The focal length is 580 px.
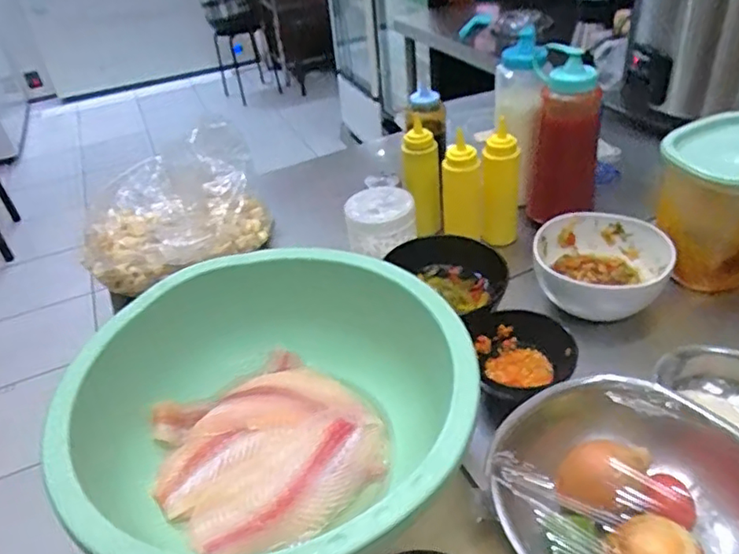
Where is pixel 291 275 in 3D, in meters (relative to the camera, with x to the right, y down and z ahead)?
(-0.082, -0.002, 0.615)

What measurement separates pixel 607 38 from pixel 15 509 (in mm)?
1914

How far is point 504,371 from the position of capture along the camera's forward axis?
61.8 centimetres

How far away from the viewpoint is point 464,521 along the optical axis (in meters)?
0.483

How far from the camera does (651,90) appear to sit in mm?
984

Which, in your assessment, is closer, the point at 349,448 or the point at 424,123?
the point at 349,448

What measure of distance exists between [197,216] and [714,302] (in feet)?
2.108

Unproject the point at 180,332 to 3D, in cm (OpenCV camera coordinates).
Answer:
(-19.9, 5.8, 61.4)

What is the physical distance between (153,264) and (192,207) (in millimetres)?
90

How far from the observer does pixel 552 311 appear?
72.5cm

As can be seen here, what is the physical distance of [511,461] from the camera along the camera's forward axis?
476mm

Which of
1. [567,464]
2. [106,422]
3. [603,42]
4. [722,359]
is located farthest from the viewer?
[603,42]

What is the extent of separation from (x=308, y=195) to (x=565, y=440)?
601 mm

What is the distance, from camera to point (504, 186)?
76.9 cm

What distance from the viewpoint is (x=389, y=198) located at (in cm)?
74.5

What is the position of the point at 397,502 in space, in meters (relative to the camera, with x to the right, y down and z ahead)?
(0.018, 0.149, 0.387)

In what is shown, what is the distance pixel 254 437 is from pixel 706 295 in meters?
0.551

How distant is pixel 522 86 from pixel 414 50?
3.545ft

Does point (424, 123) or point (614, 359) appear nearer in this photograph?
point (614, 359)

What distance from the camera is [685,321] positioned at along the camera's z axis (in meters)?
0.687

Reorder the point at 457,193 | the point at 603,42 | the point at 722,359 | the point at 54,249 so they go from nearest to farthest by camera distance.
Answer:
the point at 722,359 → the point at 457,193 → the point at 603,42 → the point at 54,249

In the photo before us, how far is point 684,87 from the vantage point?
0.971m

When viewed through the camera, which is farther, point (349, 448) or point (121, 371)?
point (121, 371)
